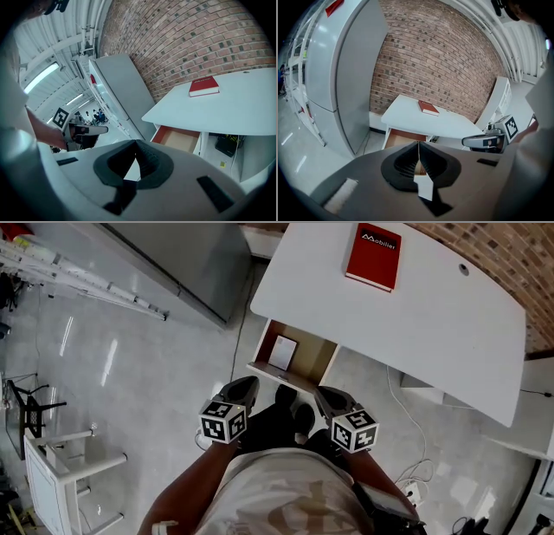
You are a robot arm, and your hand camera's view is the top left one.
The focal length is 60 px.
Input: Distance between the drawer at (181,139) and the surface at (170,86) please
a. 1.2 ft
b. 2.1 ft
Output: b
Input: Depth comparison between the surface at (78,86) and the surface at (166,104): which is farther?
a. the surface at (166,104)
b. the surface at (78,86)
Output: b
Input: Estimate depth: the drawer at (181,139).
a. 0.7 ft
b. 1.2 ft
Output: b
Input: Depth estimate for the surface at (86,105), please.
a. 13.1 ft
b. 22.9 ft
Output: a
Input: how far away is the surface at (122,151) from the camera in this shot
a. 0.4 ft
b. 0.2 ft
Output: b
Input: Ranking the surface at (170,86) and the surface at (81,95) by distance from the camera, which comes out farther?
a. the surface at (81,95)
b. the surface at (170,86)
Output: a
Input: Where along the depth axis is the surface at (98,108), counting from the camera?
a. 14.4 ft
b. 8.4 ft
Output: a
